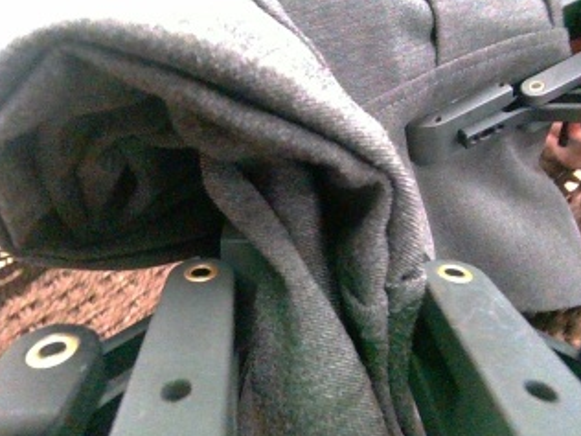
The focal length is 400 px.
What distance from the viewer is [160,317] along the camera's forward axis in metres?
0.063

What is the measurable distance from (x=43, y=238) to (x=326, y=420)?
0.074m

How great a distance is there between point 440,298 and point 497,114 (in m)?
0.137

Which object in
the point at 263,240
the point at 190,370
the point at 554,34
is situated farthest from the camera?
the point at 554,34

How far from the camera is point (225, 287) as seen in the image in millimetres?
71

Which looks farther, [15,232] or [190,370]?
[15,232]

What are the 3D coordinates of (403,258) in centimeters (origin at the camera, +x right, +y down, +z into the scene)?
(2.0, 0.7, 7.1)

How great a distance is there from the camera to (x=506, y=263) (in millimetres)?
183

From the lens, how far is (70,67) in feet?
0.209

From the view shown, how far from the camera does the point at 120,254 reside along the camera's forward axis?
0.341 feet

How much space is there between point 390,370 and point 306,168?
4.0 cm

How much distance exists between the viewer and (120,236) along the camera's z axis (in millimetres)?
104

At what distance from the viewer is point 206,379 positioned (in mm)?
51

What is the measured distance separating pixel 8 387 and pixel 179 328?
23 mm

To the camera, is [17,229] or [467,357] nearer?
[467,357]

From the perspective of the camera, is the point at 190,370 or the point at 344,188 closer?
the point at 190,370

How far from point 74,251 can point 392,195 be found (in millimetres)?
77

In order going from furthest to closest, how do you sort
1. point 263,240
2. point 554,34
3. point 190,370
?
point 554,34 > point 263,240 > point 190,370

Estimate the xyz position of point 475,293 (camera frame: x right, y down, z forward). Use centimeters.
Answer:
(3.2, 1.3, 6.9)

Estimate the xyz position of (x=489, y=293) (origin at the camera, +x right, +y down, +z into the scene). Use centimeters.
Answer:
(3.5, 1.3, 7.0)

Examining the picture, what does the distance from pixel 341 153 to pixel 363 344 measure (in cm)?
3.4

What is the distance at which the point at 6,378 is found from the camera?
0.174 ft

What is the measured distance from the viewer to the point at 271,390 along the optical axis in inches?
2.93
